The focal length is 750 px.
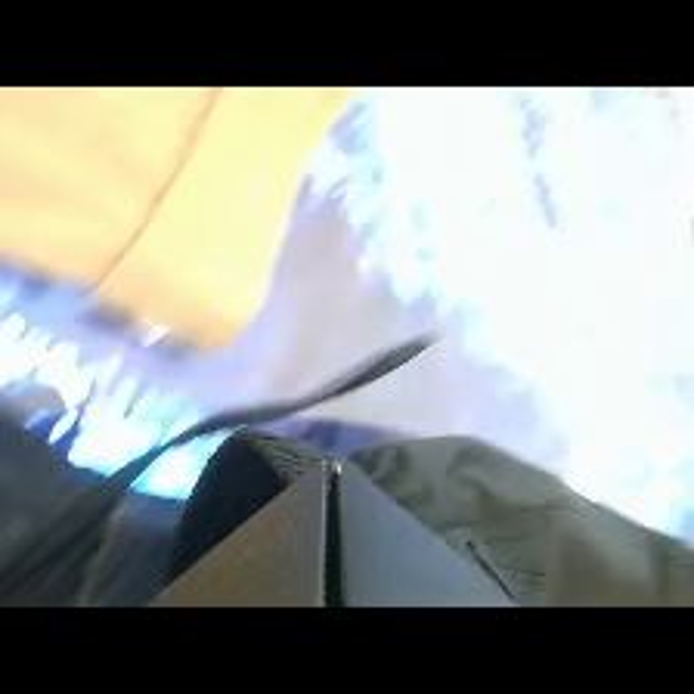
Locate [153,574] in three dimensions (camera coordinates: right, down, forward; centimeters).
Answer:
(-6.0, 7.6, 26.1)

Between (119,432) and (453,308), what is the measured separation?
0.15 meters

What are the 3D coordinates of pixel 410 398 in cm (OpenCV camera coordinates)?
(3.7, 1.7, 31.5)

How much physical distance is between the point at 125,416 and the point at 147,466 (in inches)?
0.76

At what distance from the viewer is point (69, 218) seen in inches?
9.78

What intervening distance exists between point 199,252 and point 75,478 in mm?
89

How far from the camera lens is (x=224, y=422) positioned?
0.28 m

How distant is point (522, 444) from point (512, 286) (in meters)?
0.07

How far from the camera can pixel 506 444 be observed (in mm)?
337

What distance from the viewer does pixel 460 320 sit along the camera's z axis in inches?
12.95

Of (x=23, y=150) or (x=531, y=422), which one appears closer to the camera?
(x=23, y=150)

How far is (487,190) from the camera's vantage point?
340 millimetres

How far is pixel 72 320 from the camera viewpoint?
256mm

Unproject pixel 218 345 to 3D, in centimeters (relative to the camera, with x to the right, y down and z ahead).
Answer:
(-3.8, -0.5, 27.4)

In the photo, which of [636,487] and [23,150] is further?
[636,487]

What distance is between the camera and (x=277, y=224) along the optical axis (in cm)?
28.2

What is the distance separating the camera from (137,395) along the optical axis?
0.865 feet

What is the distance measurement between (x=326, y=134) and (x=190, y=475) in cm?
14.4

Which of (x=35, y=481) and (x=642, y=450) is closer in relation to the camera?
(x=35, y=481)

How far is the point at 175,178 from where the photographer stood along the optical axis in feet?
0.85
